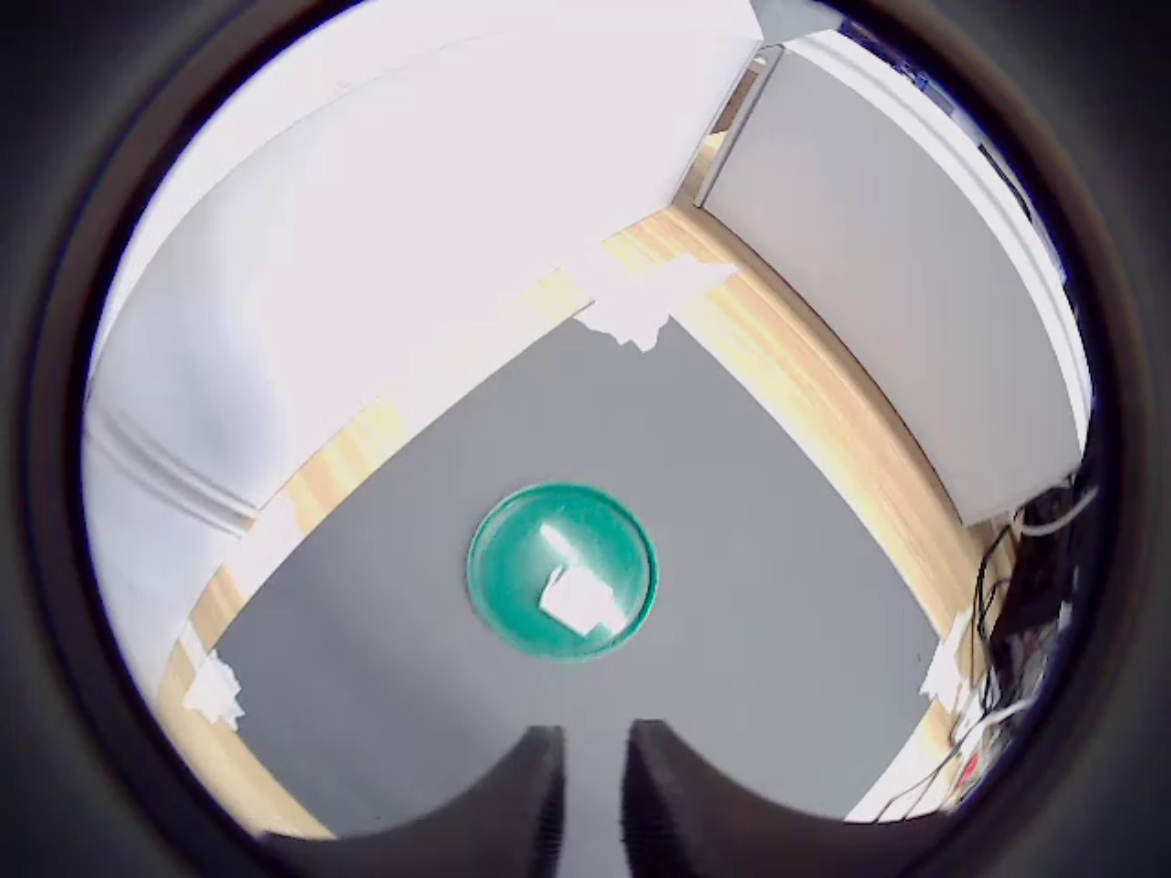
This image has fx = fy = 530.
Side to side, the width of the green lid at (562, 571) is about nine centimetres.
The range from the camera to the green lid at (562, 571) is twenty-four centimetres.
